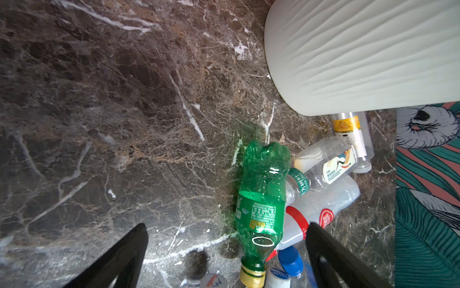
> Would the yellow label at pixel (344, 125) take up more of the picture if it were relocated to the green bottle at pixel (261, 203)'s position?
yes
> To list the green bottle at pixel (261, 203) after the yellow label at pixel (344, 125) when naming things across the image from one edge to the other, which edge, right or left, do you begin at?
right
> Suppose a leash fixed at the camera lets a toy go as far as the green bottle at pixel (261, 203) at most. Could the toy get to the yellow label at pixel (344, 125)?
no
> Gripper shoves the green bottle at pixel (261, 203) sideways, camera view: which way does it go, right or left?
right
